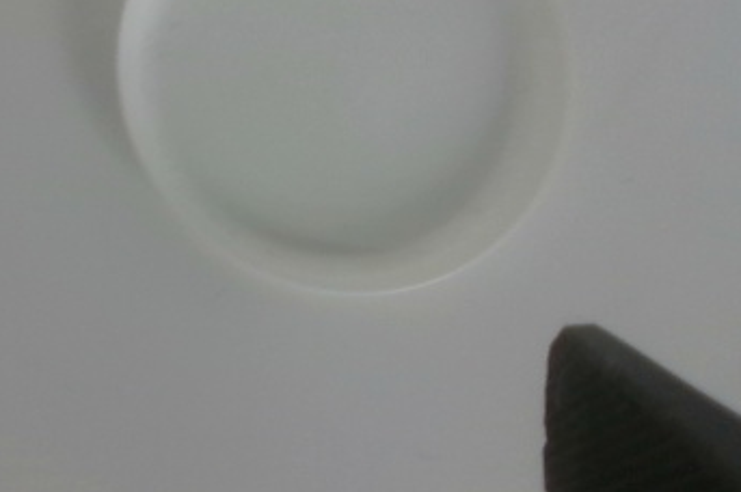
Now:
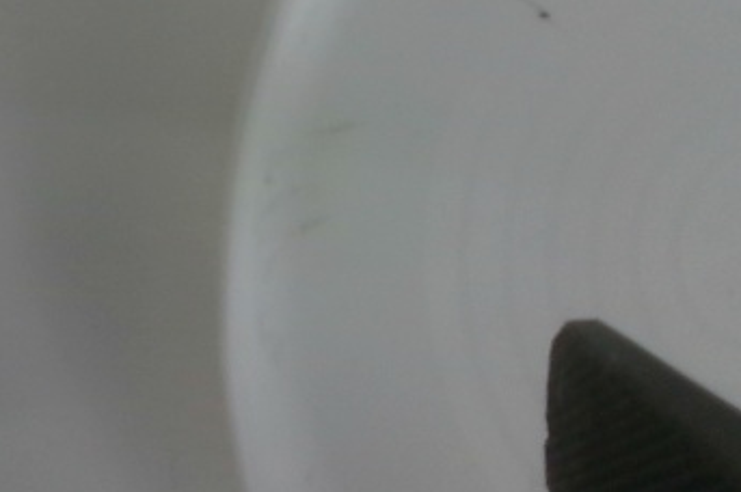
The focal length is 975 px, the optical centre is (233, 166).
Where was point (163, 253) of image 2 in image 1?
[123, 94]
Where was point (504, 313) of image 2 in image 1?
[255, 123]
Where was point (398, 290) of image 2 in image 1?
[212, 111]
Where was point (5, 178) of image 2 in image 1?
[69, 66]
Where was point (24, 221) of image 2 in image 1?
[75, 80]
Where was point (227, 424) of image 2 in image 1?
[145, 155]
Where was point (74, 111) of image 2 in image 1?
[93, 44]
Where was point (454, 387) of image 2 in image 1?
[234, 148]
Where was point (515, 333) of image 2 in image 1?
[260, 130]
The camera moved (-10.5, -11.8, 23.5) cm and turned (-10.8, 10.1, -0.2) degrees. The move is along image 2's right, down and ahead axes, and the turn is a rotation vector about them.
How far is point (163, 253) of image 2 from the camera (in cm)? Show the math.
In image 1: (123, 94)
Lens distortion: small
With the camera's turn undone = (123, 94) rotated by (10.8, -10.1, 0.2) degrees = (-63, -103)
Disparity in y = -103 - 253 = -356 px
Pixels from centre = -103 - 166 = -269 px
Depth = (focal length · move down - pixels from centre · move ahead) / disparity = (975 · (-11.8) - (-269) · 23.5) / (-356) = (-11505 - (-6321.5)) / (-356) = -5183.5 / (-356) = 14.6 cm
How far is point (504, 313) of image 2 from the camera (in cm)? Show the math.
In image 1: (255, 123)
Lens distortion: small
With the camera's turn undone = (255, 123) rotated by (10.8, -10.1, 0.2) degrees = (80, -67)
Disparity in x = 80 - 504 = -424 px
Pixels from centre = 80 - 233 = -153 px
Depth = (focal length · move right - pixels from centre · move ahead) / disparity = (975 · (-10.5) - (-153) · 23.5) / (-424) = (-10237.5 - (-3595.5)) / (-424) = -6642 / (-424) = 15.7 cm
